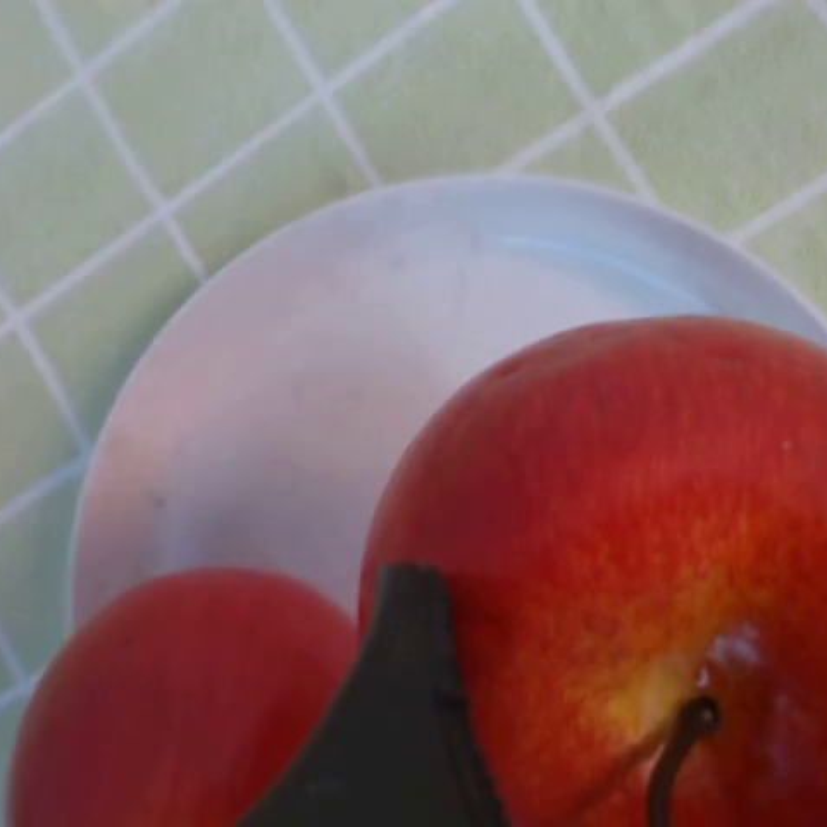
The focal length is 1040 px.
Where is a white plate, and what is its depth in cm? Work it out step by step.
Position in the image: (264, 421)
Edges: (76, 538), (702, 230)
Size in pixels = sqrt((702 - 76)**2 + (538 - 230)**2) = 698 px
Real size ~ 16.5 cm
Distance from the camera = focal length * real size / size in pixels = 1040 * 16.5 / 698 = 24.6 cm
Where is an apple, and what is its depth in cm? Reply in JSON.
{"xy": [650, 503], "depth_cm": 10.9}
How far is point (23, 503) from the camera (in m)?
0.271
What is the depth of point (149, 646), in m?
0.189
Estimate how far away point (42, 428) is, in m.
0.270
